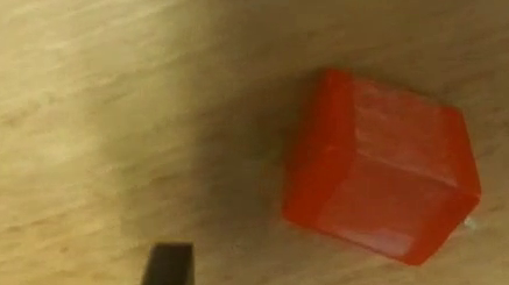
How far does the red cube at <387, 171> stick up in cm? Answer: 4.3 cm
